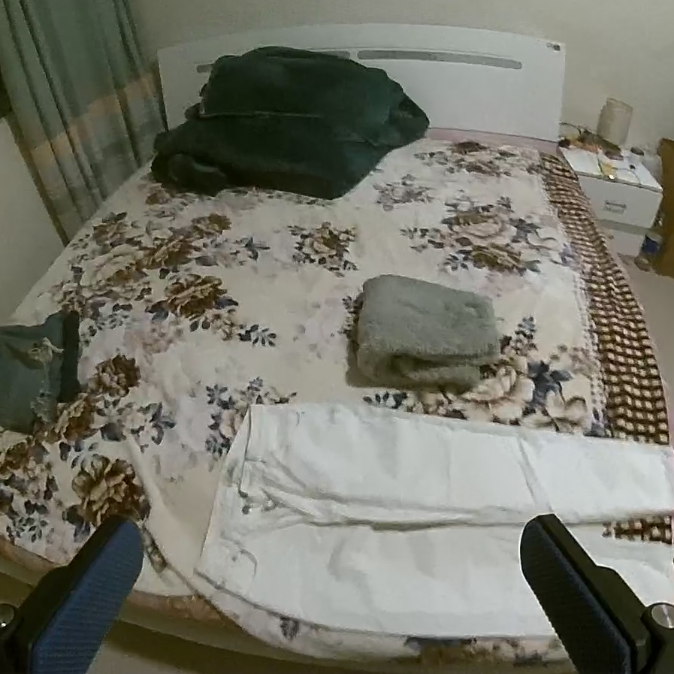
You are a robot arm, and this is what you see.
At what distance from the camera does the floral blanket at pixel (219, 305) appear? Answer in m. Tell me briefly.
Answer:
The floral blanket sits about 1.016 metres away.
For my lab report, what is the width of the grey-green towel at pixel (420, 336)? Answer in m. Tell me briefly.
Answer:
0.272 metres, roughly.
I'd like to know which is nearer the camera: the grey-green towel at pixel (420, 336) or the dark green cloth at pixel (282, 119). Tell me briefly.
Answer:
The grey-green towel is the nearer one.
